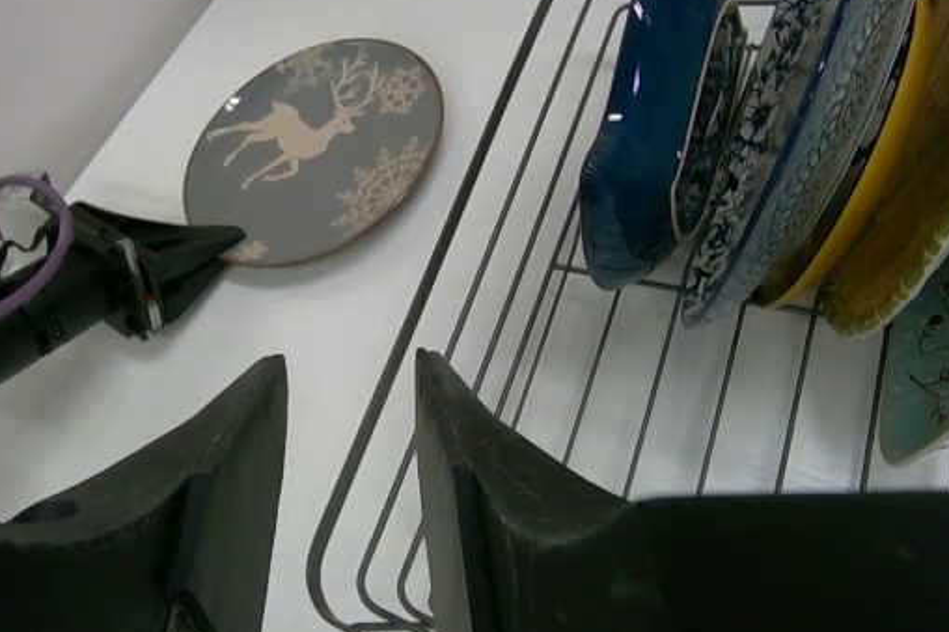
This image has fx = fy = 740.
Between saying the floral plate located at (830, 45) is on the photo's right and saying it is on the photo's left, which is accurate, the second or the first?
the first

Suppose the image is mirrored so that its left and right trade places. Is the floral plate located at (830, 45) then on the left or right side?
left

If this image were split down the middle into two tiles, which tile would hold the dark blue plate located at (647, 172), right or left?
right

